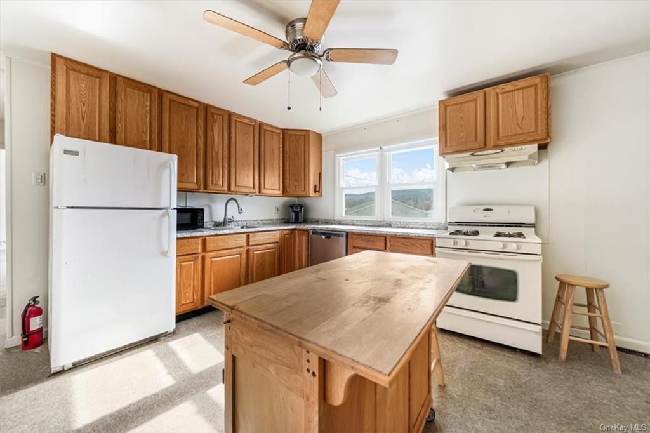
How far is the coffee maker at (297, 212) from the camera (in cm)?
435.5
